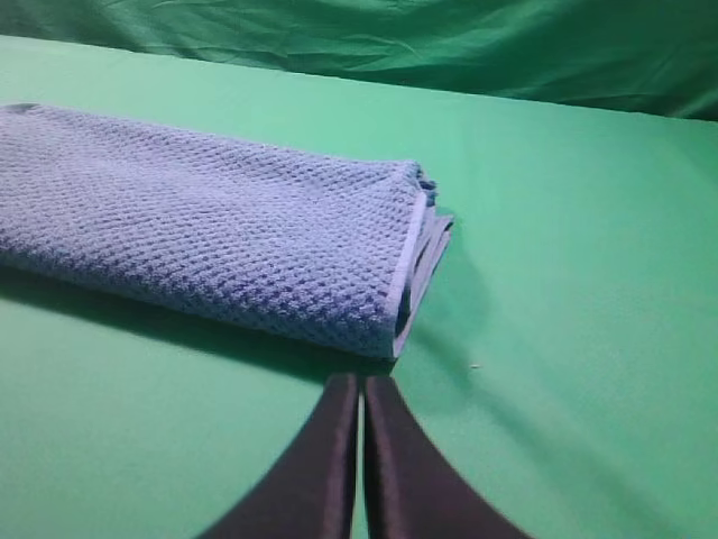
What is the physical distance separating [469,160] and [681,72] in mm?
281

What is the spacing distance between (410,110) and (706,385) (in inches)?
13.32

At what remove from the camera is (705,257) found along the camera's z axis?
44.8cm

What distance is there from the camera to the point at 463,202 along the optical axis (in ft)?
1.57

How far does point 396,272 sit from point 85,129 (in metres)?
0.26

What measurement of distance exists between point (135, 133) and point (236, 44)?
1.022 ft

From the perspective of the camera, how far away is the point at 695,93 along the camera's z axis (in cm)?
66.7

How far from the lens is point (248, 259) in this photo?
343 millimetres

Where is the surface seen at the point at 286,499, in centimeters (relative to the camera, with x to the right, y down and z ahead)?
(-0.6, 2.1, 7.0)

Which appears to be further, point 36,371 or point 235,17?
point 235,17

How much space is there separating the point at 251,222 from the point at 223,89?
0.876 ft

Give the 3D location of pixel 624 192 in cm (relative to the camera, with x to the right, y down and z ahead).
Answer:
(20.4, -7.1, 50.5)

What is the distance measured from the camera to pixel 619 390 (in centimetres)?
34.3

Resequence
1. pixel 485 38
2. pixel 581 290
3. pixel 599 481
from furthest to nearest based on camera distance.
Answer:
pixel 485 38
pixel 581 290
pixel 599 481

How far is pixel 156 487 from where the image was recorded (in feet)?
0.94

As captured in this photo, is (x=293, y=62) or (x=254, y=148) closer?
(x=254, y=148)

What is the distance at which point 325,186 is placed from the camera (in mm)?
416

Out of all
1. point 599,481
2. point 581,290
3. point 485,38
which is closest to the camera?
point 599,481

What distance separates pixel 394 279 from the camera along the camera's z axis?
0.32 m

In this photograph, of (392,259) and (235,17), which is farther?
(235,17)

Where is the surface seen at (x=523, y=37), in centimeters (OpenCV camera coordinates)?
(16.9, -24.1, 65.7)

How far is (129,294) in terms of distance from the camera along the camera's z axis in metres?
0.35

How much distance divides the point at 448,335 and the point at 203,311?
0.13 metres
